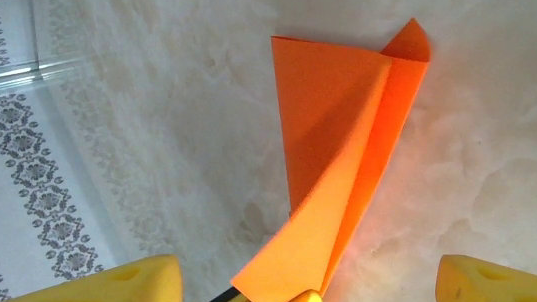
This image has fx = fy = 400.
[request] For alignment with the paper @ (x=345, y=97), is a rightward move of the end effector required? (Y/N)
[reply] Y.
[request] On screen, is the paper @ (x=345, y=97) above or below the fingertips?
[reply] Above.
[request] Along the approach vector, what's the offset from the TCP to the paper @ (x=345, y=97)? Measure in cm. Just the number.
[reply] 7.6
